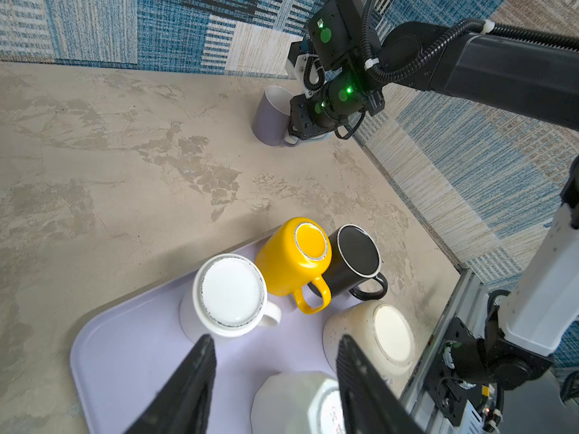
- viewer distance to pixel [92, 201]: 308 mm
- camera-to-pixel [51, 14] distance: 351 mm
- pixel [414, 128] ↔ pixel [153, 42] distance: 666 mm
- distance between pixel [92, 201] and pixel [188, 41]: 397 mm
